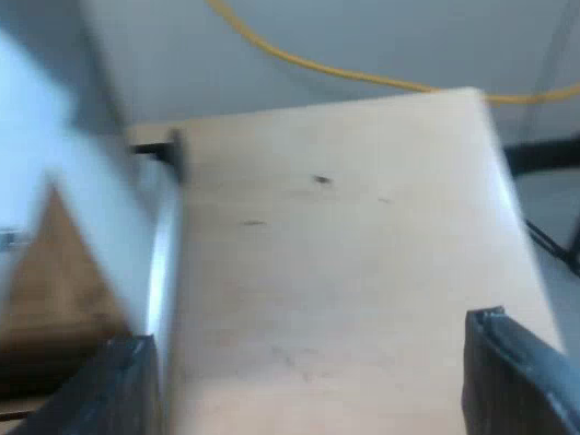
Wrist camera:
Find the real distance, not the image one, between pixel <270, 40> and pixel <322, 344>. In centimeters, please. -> 67.2 cm
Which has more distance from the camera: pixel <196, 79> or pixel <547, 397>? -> pixel <196, 79>
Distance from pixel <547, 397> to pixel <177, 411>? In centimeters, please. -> 41.8 cm
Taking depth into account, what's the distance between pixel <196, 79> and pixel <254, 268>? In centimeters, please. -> 62.4 cm
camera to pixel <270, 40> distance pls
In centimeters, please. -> 105.4 cm
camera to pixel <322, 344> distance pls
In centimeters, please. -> 49.7 cm
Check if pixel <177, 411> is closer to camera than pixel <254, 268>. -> yep
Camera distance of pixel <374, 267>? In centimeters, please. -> 53.7 cm
